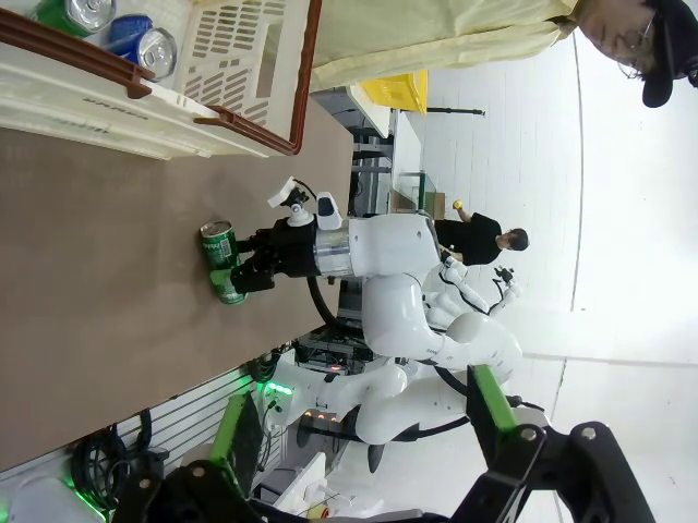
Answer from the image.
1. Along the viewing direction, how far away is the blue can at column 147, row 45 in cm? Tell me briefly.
The camera is 26.6 cm from the blue can at column 147, row 45.
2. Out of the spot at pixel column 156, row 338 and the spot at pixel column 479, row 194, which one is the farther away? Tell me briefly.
The spot at pixel column 479, row 194 lies farther out.
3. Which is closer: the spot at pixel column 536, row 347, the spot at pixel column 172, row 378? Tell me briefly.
The spot at pixel column 172, row 378, it seems.
